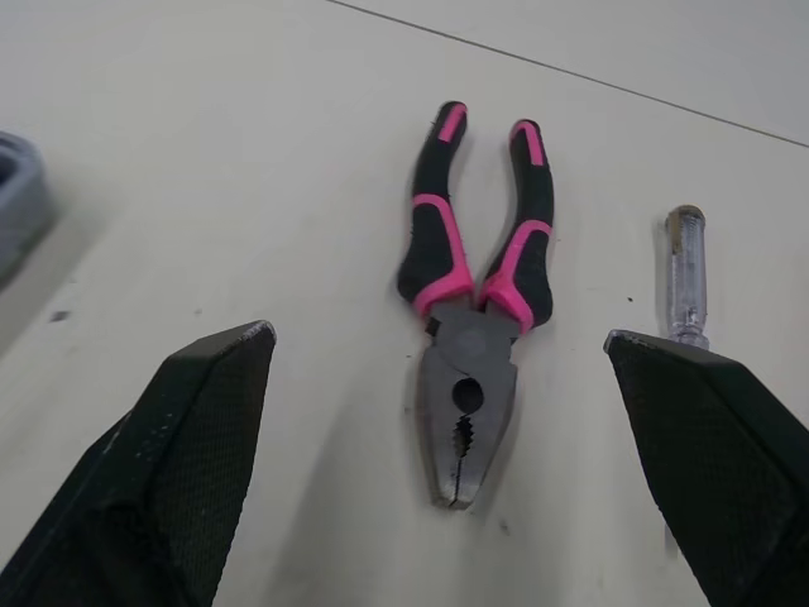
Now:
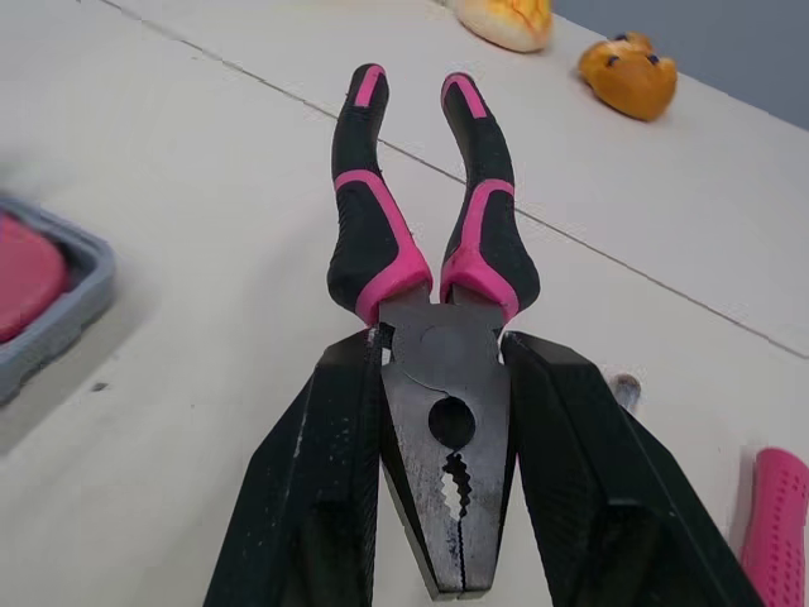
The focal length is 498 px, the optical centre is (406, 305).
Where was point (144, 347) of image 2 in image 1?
[105, 265]
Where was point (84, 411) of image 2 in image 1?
[47, 347]
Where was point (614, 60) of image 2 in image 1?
out of view
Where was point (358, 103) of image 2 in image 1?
moved
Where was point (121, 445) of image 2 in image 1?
[102, 377]
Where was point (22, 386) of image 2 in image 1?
out of view
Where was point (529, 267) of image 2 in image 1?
on the gripper
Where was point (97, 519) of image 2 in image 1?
hidden
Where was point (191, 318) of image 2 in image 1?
[155, 225]
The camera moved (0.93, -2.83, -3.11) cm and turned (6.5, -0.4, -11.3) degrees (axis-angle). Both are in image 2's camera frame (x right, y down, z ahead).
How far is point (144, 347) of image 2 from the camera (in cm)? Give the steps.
Match in image 1: (105, 265)
Lens distortion: small
Corrected for the turn = (105, 265) rotated by (-6.5, 0.4, 11.3) degrees = (120, 264)
Parallax in y = 264 - 347 = -83 px
Pixels from centre = 264 - 305 = -41 px
Depth = (focal length * move down - pixels from centre * move ahead) / parallax = (498 * (-2.83) - (-41) * (-3.11)) / (-83) = (-1409.34 - 127.51) / (-83) = -1536.85 / (-83) = 18.5 cm
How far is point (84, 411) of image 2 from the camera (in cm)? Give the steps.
Match in image 1: (47, 347)
Lens distortion: small
Corrected for the turn = (47, 347) rotated by (-6.5, 0.4, 11.3) degrees = (43, 332)
Parallax in y = 332 - 411 = -79 px
Pixels from centre = 332 - 305 = 27 px
Depth = (focal length * move down - pixels from centre * move ahead) / parallax = (498 * (-2.83) - 27 * (-3.11)) / (-79) = (-1409.34 - (-83.97)) / (-79) = -1325.37 / (-79) = 16.8 cm
